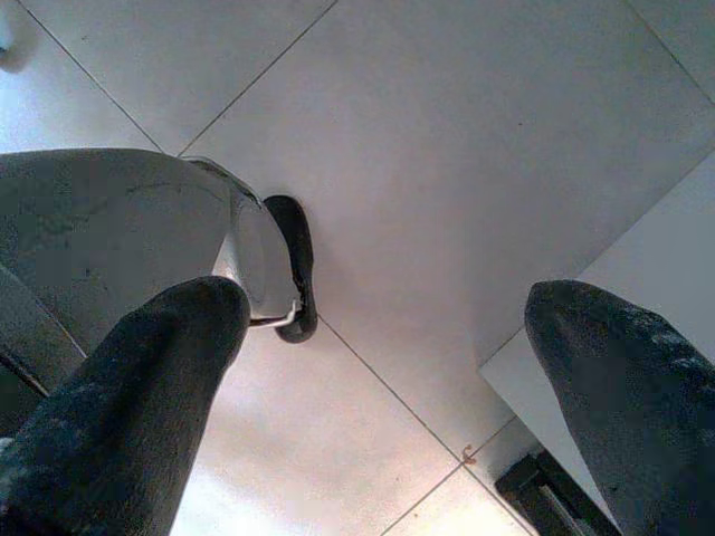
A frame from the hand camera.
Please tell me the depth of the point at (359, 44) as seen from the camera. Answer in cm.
Roughly 56.0 cm.
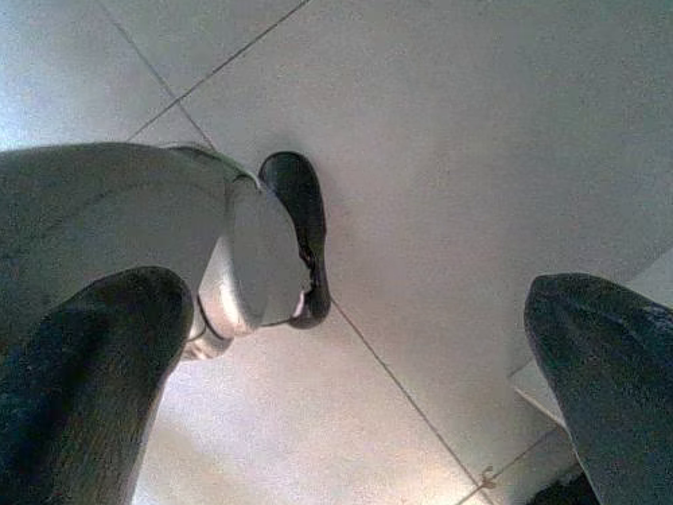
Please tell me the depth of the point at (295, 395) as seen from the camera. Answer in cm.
Roughly 61.8 cm.
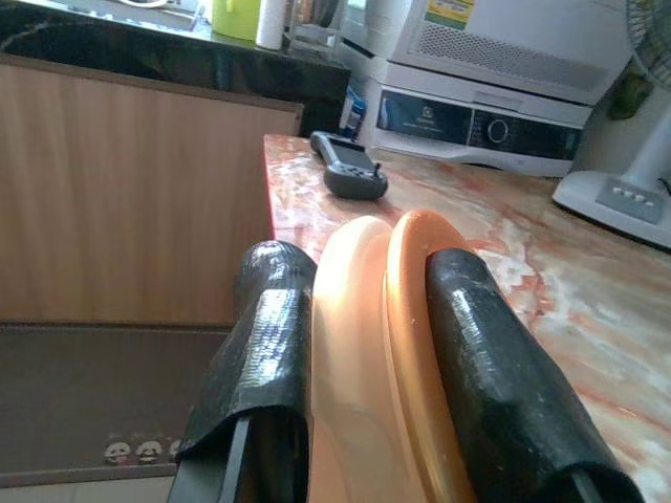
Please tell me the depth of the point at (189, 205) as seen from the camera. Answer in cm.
Roughly 95.3 cm.
